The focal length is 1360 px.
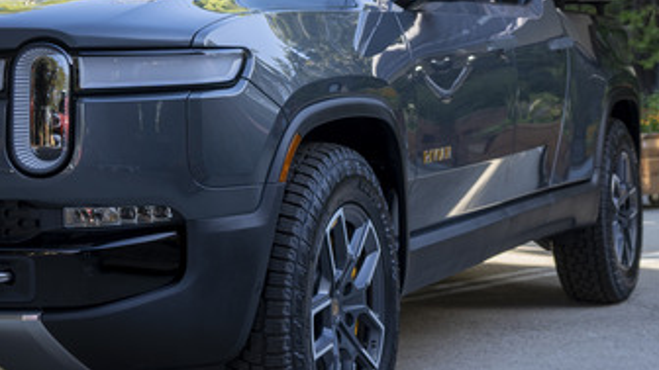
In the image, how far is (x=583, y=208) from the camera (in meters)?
6.48

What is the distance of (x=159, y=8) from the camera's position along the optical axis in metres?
3.47

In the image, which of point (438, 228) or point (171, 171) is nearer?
point (171, 171)

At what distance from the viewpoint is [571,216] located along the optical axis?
633 centimetres

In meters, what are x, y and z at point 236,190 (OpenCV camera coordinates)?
(-0.24, 0.01, 3.43)

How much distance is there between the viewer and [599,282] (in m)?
7.00

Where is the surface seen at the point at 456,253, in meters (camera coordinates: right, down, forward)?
(0.46, 0.25, 5.00)

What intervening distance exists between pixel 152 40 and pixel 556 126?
3076 mm

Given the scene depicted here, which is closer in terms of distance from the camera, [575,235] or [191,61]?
[191,61]

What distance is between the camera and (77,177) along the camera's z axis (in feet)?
10.6

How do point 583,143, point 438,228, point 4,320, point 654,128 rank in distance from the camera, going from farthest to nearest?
point 654,128 > point 583,143 > point 438,228 > point 4,320

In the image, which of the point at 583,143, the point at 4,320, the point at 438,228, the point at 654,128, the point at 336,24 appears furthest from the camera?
the point at 654,128

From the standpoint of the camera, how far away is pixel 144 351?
3.37 metres

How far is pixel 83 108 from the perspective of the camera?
128 inches

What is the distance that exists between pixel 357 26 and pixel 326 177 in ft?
1.93

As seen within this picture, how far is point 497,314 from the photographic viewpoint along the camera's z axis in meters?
6.95

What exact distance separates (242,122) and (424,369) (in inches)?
92.4

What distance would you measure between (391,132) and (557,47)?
2.02 m

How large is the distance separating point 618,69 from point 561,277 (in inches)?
44.1

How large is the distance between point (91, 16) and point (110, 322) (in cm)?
76

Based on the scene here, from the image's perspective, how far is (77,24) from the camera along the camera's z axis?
3.30 meters

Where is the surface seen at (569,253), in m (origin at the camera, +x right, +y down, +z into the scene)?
(1.21, 0.34, 6.94)

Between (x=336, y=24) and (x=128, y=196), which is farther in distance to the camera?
(x=336, y=24)
